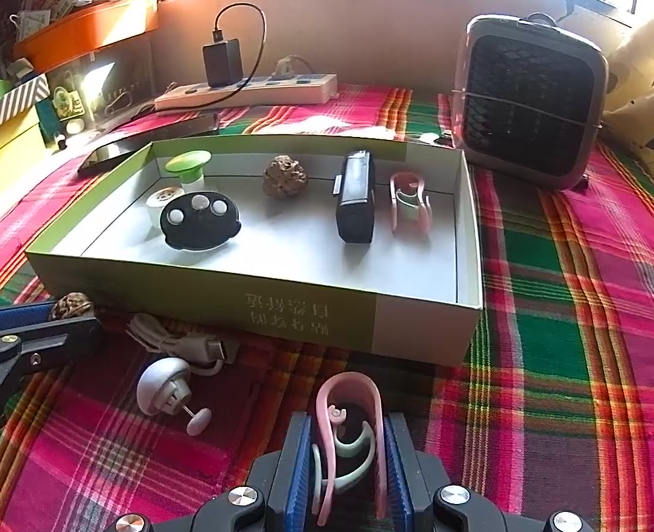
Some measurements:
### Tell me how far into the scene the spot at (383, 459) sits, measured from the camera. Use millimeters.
about 99 millimeters

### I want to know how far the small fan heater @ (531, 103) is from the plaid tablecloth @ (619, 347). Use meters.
about 0.180 meters

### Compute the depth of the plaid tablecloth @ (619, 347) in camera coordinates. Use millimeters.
about 145 millimeters

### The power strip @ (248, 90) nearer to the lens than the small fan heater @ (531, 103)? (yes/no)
no

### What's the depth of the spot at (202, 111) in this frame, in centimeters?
about 46.0 centimeters

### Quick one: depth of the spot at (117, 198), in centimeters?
about 24.5 centimeters

